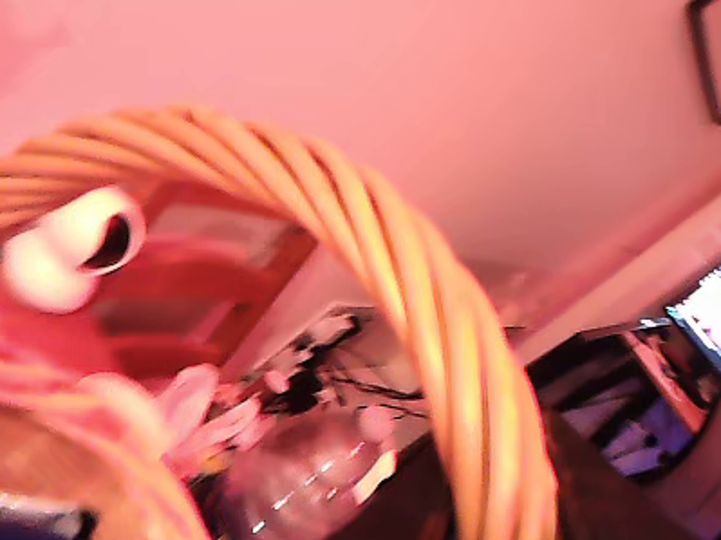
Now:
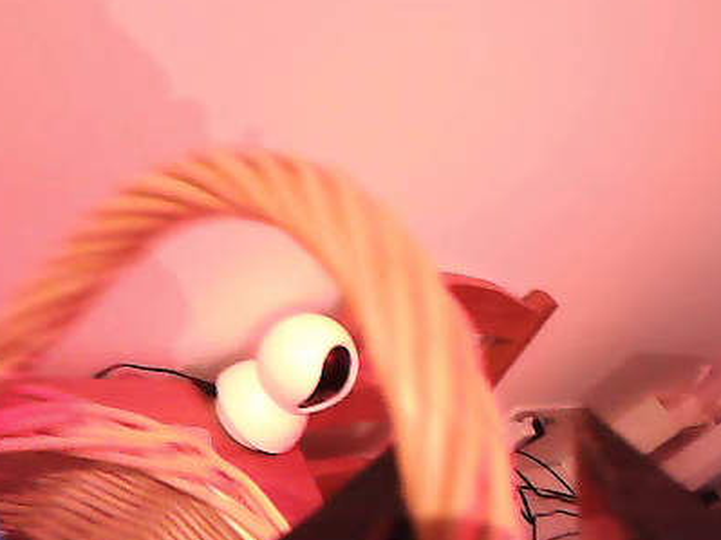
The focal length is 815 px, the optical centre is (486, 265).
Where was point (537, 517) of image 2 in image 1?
[358, 409]
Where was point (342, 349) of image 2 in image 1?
[122, 217]
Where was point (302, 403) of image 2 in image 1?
[83, 265]
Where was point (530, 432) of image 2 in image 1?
[346, 326]
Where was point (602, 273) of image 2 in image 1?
[401, 173]
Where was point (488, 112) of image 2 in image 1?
[258, 6]
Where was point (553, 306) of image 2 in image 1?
hidden
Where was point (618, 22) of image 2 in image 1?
out of view
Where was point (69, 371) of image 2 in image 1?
out of view
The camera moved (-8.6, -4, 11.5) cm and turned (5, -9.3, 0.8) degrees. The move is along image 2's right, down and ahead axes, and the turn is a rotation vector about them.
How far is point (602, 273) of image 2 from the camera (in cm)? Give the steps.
In image 1: (401, 173)
Lens distortion: small
Without the rotation = (401, 173) rotated by (-5, 9.3, -0.8) degrees = (533, 245)
Shift in x = 533 - 602 = -69 px
Pixels from centre = 533 - 486 = 47 px
Depth = (focal length * move right - pixels from centre * move ahead) / shift = (815 * (-8.6) - 47 * 11.5) / (-69) = (-7009 - 540.5) / (-69) = -7549.5 / (-69) = 109.4 cm
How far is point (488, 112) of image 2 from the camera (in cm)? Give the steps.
In image 1: (258, 6)
Lens distortion: small
Without the rotation = (258, 6) rotated by (-5, 9.3, -0.8) degrees = (396, 91)
Shift in x = 396 - 488 = -92 px
Pixels from centre = 396 - 486 = -90 px
Depth = (focal length * move right - pixels from centre * move ahead) / shift = (815 * (-8.6) - (-90) * 11.5) / (-92) = (-7009 - (-1035)) / (-92) = -5974 / (-92) = 64.9 cm
